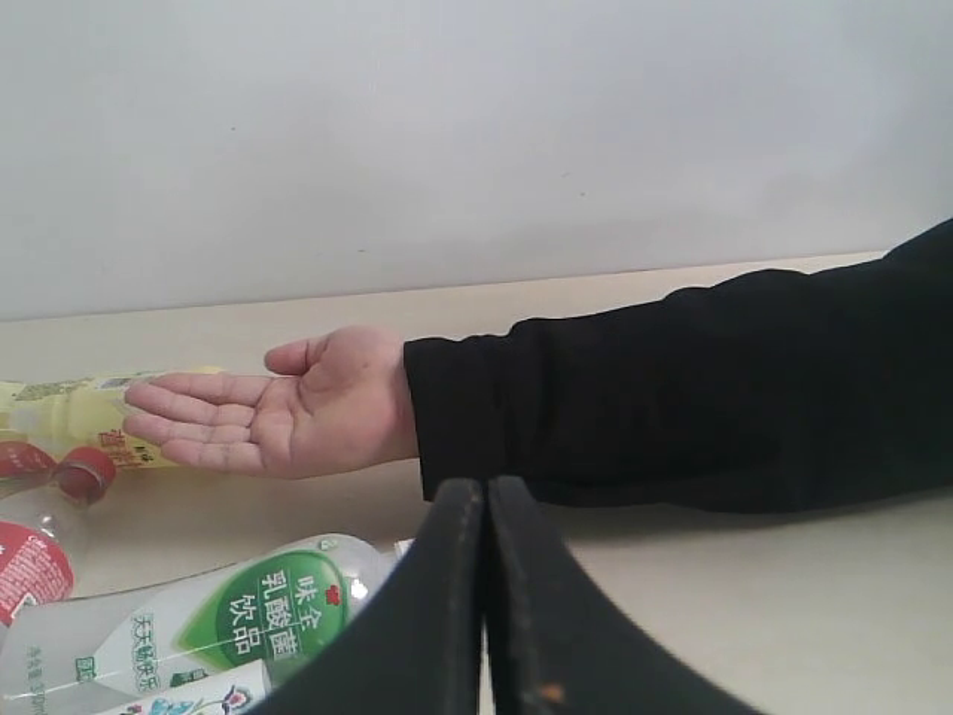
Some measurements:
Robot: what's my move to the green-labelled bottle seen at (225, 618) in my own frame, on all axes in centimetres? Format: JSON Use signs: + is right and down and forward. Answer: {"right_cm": -9.6, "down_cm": 13.1, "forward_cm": 12.9}
